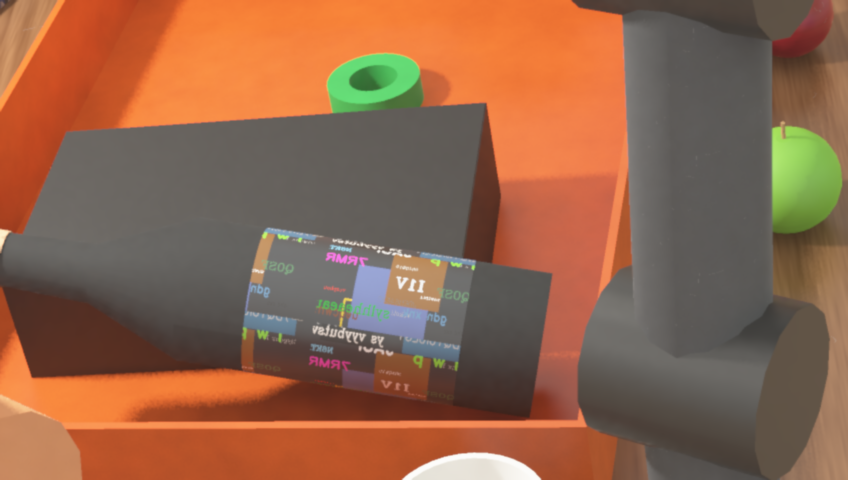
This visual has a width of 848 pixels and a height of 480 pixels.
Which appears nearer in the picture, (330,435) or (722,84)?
(722,84)

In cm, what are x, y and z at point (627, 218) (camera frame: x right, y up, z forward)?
(11.0, 1.2, 118.0)

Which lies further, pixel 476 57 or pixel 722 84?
pixel 476 57

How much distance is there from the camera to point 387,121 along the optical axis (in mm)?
1269

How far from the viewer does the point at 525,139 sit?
1357 millimetres

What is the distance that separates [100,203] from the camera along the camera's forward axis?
48.96 inches

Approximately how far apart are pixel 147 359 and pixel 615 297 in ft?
1.406

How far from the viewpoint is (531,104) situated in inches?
54.69

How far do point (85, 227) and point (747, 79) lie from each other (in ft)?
1.785

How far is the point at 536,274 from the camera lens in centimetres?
111.5

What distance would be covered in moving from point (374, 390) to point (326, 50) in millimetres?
422

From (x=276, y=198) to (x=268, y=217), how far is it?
0.018 metres

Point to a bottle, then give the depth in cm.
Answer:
(307, 308), 109.5 cm

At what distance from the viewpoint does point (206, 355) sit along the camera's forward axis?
1114mm

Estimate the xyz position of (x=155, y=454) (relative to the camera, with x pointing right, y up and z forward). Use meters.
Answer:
(-0.133, -0.106, 1.075)

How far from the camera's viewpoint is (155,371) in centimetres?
121.9

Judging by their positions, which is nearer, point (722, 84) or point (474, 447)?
point (722, 84)

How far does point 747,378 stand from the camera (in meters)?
0.819
